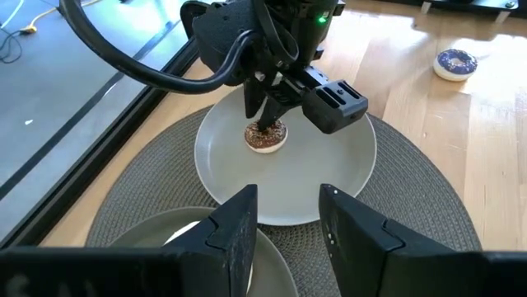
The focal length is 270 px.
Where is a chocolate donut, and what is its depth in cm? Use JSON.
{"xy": [264, 141], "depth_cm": 29.6}
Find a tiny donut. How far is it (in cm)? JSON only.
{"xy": [454, 63], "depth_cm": 34.3}
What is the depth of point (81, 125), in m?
1.496
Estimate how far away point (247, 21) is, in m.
0.193
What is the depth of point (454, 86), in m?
0.342
